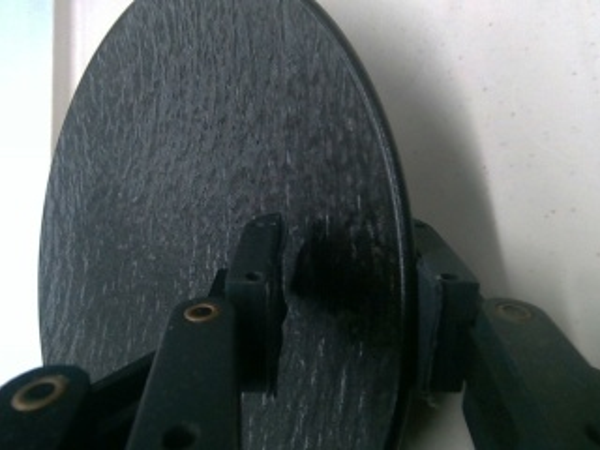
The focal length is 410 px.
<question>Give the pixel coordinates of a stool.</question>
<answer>There isn't a stool in this view.</answer>
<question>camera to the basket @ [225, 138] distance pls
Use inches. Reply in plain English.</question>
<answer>This photo doesn't show any basket.</answer>
<question>Give the 3D distance separating the spot at pixel [565, 111] and the spot at pixel [218, 154]. Use inches. Reply in plain English.</question>
<answer>Measured in 3D, the distance from the spot at pixel [565, 111] to the spot at pixel [218, 154] is 4 in.</answer>
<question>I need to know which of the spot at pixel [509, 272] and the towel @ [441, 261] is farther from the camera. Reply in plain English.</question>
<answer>I don't see any towel in this image.</answer>
